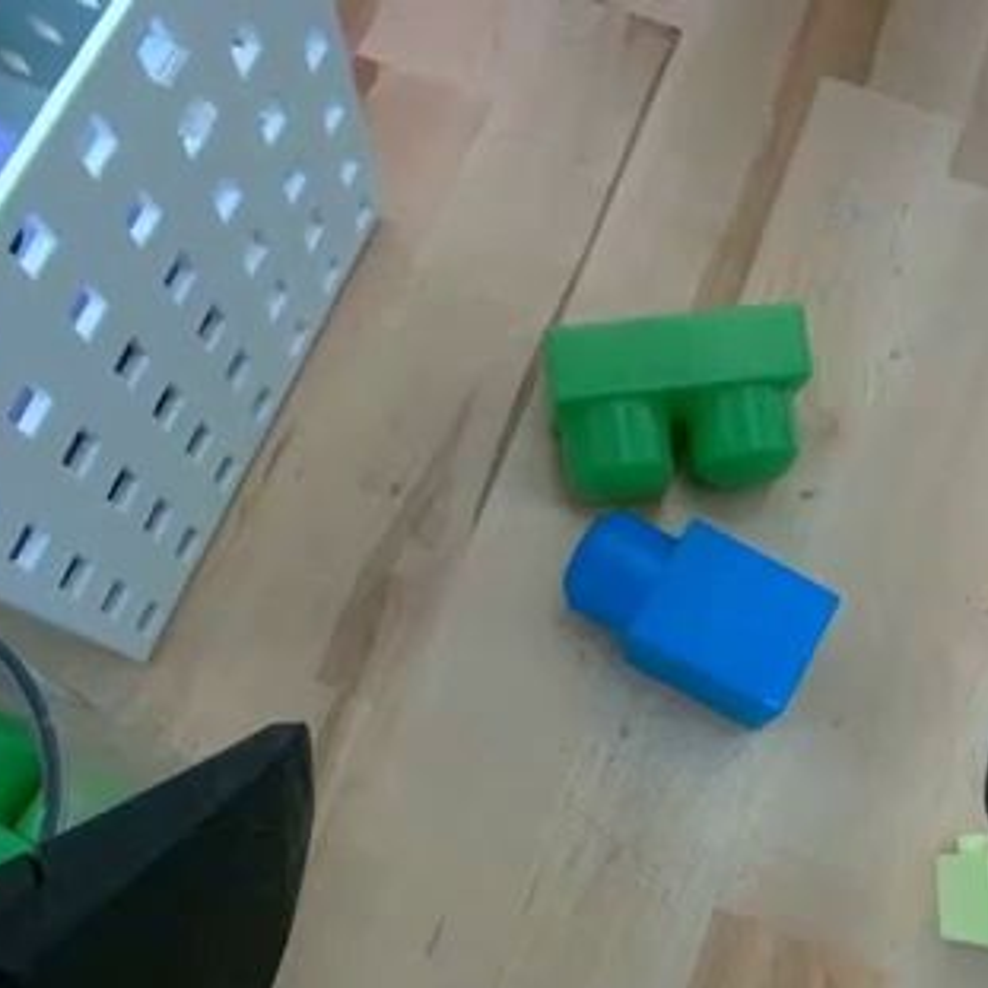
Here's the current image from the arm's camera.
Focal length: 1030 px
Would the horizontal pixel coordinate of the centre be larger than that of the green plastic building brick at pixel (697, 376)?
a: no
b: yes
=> a
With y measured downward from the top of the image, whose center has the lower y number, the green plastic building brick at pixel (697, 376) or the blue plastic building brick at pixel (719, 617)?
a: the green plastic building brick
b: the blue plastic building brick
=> a
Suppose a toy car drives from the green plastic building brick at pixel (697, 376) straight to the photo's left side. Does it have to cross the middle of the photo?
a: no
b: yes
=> b
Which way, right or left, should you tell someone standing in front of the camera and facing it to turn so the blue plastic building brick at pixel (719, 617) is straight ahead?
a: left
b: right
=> a
